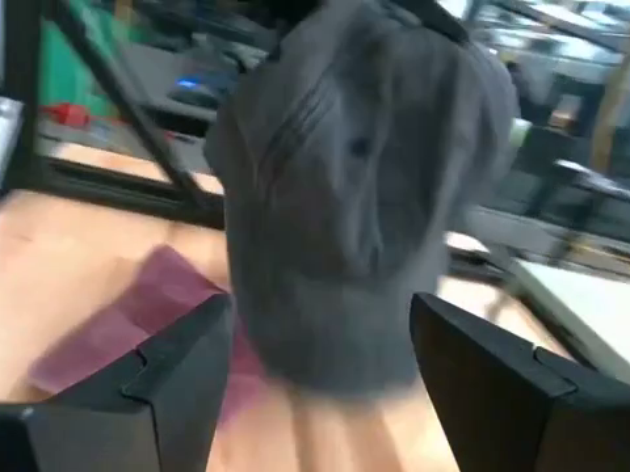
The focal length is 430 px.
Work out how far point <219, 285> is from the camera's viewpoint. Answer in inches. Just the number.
18.6
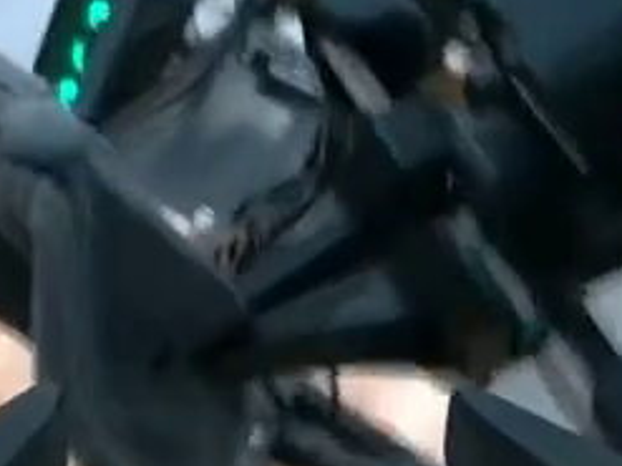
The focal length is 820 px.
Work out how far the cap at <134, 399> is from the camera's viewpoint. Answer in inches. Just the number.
7.8
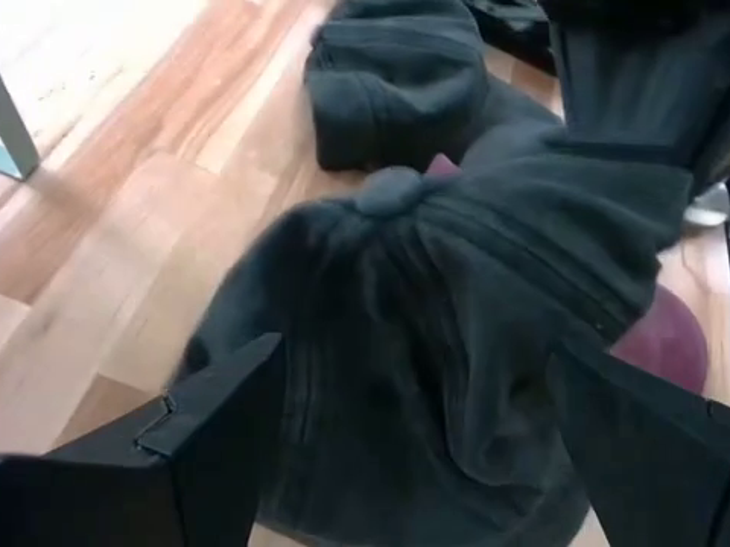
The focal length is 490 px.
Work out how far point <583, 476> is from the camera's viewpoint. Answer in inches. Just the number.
3.5
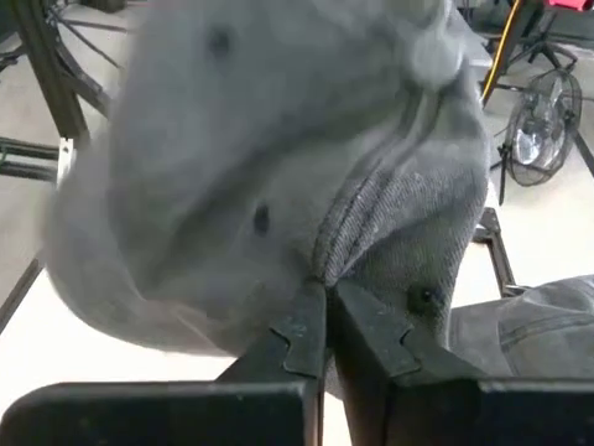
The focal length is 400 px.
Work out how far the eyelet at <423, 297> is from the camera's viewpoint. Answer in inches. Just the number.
4.7
